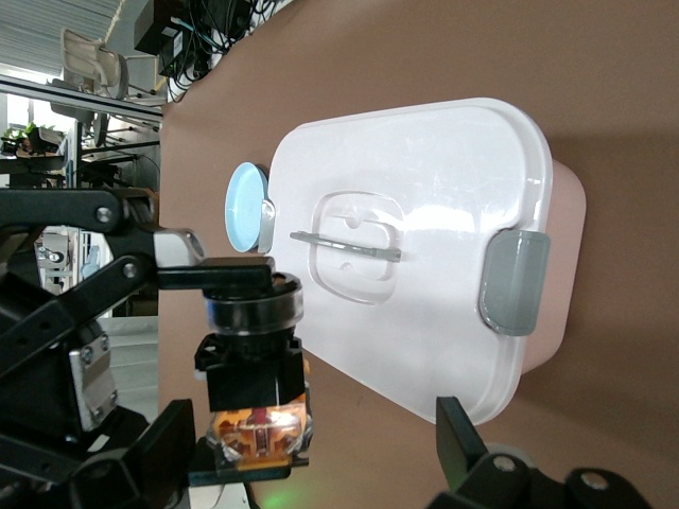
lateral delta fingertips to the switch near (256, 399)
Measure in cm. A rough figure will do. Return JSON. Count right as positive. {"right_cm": -2}
